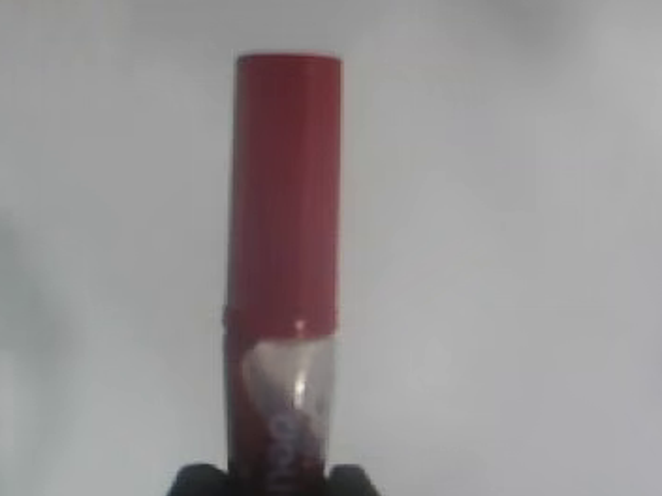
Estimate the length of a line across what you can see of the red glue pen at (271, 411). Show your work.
Actual span ≈ 1.2 cm
Edge pixels: (228, 411), (327, 413)
Apparent span = sqrt((327 - 228)^2 + (413 - 411)^2) = 99 px
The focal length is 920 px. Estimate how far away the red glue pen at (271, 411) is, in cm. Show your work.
Distance from the camera = focal length * actual span / apparent span = 920 * 1.2 / 99 = 11.2 cm
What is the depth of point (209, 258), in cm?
21.1
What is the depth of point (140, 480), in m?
0.211
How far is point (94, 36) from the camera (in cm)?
20.1
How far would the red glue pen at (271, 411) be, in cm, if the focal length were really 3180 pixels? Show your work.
Distance from the camera = focal length * actual span / apparent span = 3180 * 1.2 / 99 = 38.5 cm
